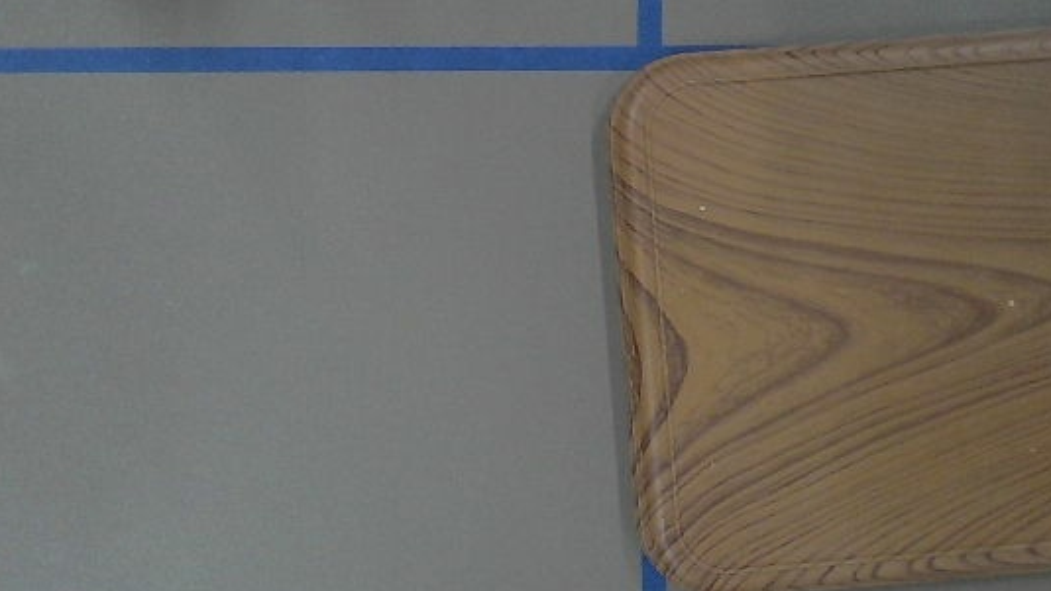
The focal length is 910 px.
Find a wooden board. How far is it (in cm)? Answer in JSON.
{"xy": [873, 232], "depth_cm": 35.9}
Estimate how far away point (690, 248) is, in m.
0.36
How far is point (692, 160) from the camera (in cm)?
35.8
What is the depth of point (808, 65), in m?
0.36
